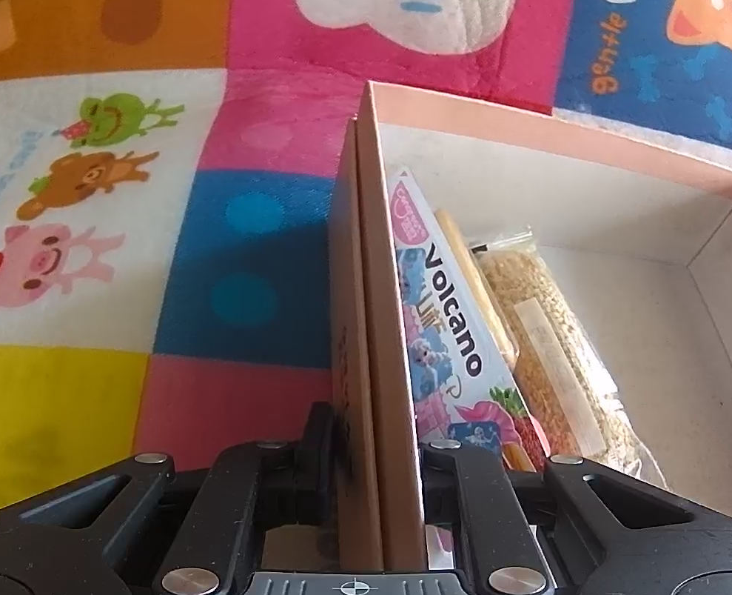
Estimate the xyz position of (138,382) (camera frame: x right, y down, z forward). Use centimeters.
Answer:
(-7.3, 2.8, 16.6)

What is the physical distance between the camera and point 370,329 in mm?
121

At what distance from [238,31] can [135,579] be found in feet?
0.940

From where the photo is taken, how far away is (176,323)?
0.183m

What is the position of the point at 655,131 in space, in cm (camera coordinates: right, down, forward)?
(19.8, -11.2, 32.8)

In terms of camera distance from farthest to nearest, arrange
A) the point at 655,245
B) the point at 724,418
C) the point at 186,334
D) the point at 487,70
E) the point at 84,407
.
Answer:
the point at 487,70 > the point at 655,245 > the point at 724,418 > the point at 186,334 > the point at 84,407

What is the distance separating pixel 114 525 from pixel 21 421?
0.110 m

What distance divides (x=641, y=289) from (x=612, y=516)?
0.198 meters

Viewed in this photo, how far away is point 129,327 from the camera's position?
17.9cm

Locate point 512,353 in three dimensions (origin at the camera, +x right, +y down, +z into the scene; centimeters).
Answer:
(4.7, 1.8, 17.2)

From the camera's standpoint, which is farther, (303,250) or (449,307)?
(303,250)

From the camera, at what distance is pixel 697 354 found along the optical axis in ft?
0.737

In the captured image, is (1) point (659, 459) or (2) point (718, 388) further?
(2) point (718, 388)

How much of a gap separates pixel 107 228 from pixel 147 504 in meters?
0.163

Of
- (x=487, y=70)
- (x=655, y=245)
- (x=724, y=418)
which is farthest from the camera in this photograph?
(x=487, y=70)

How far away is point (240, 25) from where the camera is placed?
278 millimetres

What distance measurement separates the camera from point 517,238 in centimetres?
21.3

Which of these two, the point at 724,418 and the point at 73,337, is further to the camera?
the point at 724,418

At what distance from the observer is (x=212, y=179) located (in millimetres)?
232

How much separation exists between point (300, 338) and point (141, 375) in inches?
2.16

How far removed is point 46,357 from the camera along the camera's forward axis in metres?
0.167

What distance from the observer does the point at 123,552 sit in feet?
0.217

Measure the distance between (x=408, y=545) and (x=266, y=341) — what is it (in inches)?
4.25
